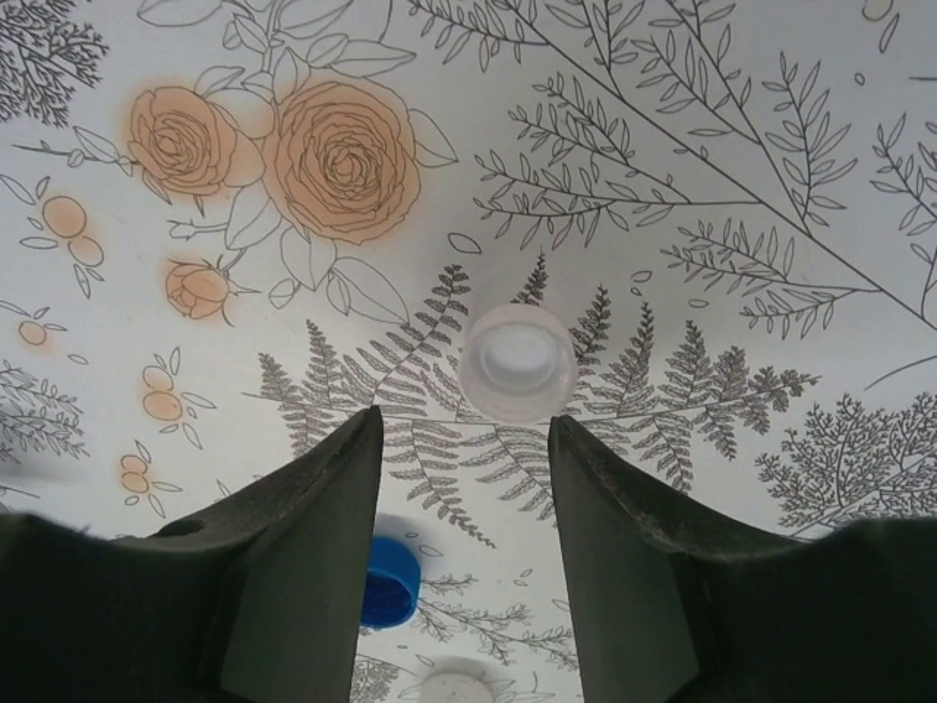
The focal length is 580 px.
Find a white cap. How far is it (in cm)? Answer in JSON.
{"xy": [516, 362], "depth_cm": 16.2}
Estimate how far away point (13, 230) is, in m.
0.159
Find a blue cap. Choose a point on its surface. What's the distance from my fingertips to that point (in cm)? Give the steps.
Where the fingertips would meet: at (464, 423), depth: about 14.9 cm
Blue cap: at (388, 579), depth: about 20.0 cm
Ahead = object depth - fingertip depth = 20.0 - 14.9 = 5.1 cm
Right of the fingertips: about -2.7 cm
Down from the fingertips: about 6.1 cm
Total distance = sqrt(ahead^2 + right^2 + down^2) = sqrt(5.1^2 + (-2.7)^2 + 6.1^2) = 8.4 cm
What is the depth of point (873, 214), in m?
0.137
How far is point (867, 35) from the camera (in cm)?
12.1
